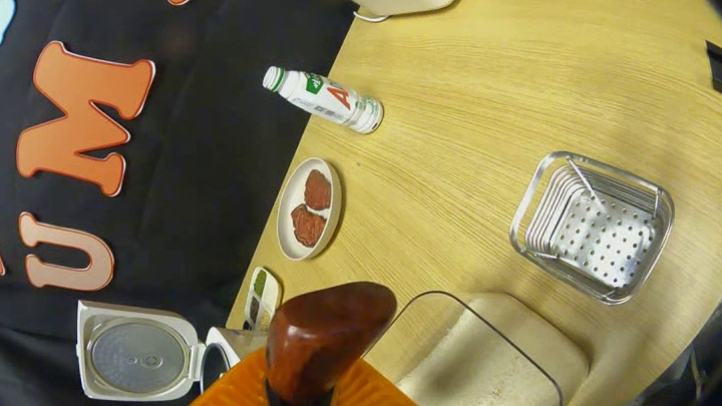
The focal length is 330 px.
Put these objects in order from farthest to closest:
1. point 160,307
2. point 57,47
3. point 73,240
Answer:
point 160,307 → point 73,240 → point 57,47

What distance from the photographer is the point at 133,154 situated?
60.2 cm

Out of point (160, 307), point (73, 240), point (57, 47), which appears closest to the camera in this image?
point (57, 47)

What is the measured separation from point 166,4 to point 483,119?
0.674 meters

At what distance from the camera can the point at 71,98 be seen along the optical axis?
17.81 inches

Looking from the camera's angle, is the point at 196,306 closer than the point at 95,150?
No

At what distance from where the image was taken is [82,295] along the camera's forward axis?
675 millimetres

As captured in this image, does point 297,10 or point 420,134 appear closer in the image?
point 420,134

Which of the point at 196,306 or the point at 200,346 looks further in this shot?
the point at 196,306

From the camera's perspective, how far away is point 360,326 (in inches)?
3.26

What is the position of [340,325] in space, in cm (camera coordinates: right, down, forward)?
(-0.4, 3.7, 8.1)

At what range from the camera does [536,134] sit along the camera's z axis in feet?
0.953

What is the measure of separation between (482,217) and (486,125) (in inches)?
4.64

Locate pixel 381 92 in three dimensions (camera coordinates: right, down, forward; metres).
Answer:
(0.041, -0.211, 0.519)

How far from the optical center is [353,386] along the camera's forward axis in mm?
104

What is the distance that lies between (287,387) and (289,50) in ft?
2.516

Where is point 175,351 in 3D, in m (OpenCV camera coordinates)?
(-0.331, 0.324, 0.469)

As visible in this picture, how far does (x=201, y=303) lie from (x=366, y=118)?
34.42 inches

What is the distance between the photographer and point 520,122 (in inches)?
12.10

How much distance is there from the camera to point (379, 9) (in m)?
0.454

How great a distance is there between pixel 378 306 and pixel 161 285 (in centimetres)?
97.7

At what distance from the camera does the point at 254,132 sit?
737 millimetres

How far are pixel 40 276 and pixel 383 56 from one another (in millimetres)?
1132
